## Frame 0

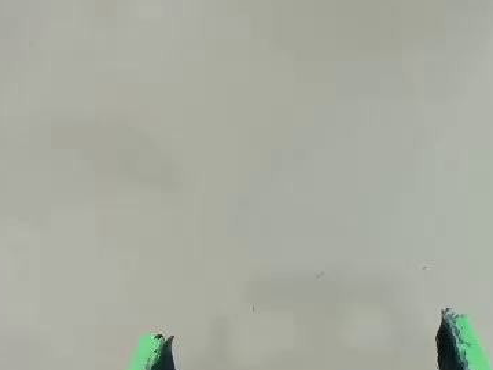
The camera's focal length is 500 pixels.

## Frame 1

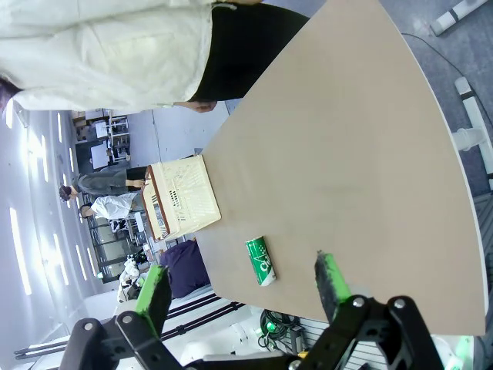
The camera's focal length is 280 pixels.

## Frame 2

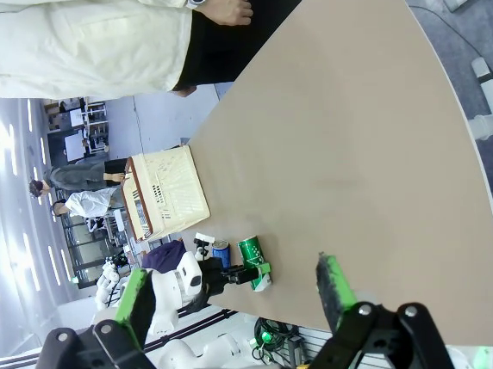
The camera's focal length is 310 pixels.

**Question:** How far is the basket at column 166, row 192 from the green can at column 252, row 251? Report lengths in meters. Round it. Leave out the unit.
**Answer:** 0.37

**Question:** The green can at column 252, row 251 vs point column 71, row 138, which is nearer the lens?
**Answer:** green can at column 252, row 251

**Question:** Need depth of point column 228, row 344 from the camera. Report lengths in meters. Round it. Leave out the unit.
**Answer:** 1.08

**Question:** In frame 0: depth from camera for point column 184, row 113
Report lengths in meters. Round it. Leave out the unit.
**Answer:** 0.28

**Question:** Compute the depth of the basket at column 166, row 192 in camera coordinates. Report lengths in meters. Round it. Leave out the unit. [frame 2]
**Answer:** 0.96

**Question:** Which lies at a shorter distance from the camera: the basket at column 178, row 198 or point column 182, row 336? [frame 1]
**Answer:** basket at column 178, row 198

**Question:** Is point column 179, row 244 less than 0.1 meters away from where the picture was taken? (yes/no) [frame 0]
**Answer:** no

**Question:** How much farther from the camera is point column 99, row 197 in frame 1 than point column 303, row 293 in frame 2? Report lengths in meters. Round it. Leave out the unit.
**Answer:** 2.67

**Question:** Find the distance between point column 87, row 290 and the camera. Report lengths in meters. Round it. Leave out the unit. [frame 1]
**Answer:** 5.59

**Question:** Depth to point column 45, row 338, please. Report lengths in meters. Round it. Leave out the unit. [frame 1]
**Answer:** 2.58

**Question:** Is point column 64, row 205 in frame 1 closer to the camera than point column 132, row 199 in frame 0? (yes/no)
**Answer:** no

